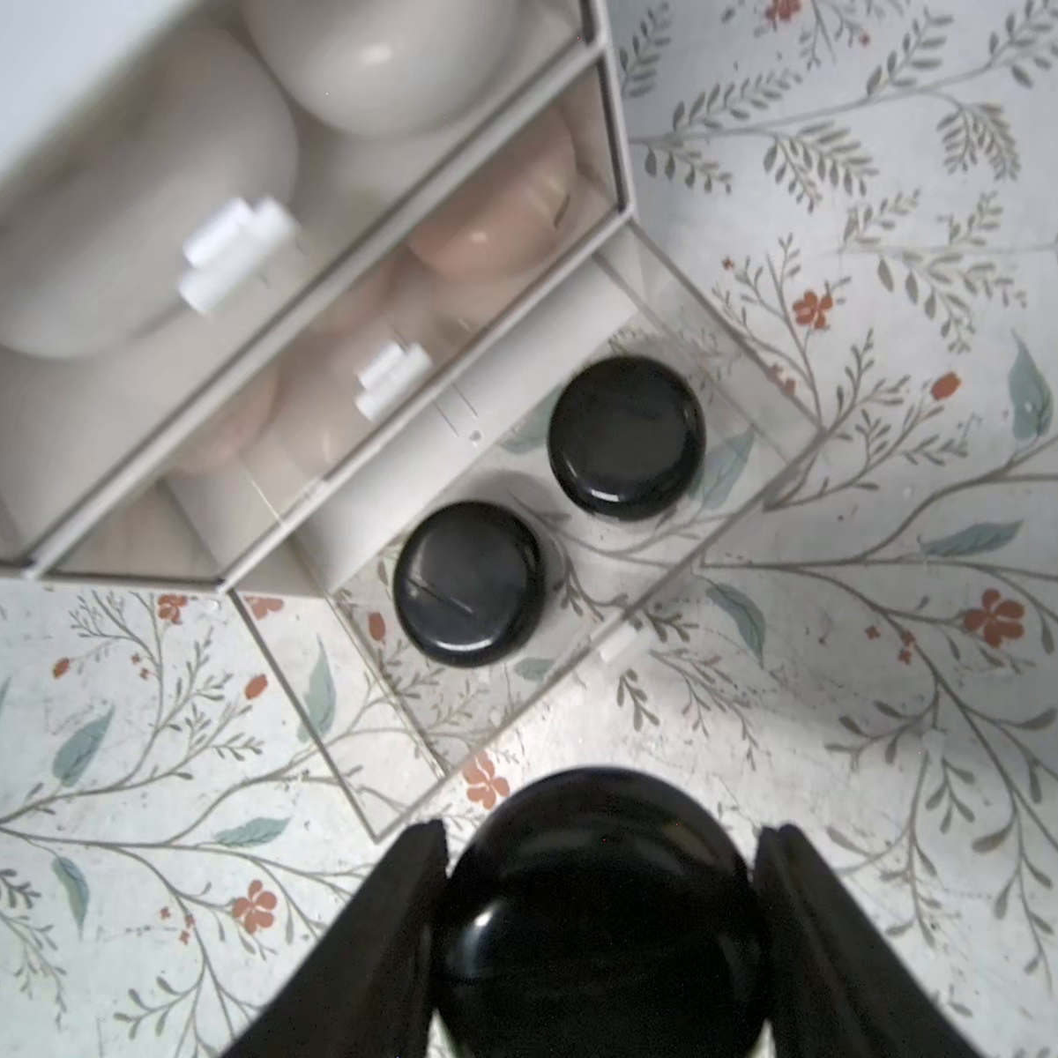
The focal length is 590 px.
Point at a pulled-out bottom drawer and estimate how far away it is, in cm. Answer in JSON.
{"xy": [741, 438], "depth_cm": 19.8}
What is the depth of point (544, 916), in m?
0.082
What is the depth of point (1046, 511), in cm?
18.0
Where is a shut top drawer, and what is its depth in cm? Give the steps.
Location: (226, 253)
Edges: (53, 124), (269, 362)
Size in the image = sqrt((269 - 53)**2 + (362 - 124)**2) = 321 px
Physical size ~ 4.8 cm
Depth = focal length * physical size / size in the image = 590 * 4.8 / 321 = 8.8 cm
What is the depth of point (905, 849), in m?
0.171
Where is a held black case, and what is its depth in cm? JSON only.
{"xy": [600, 914], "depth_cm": 8.2}
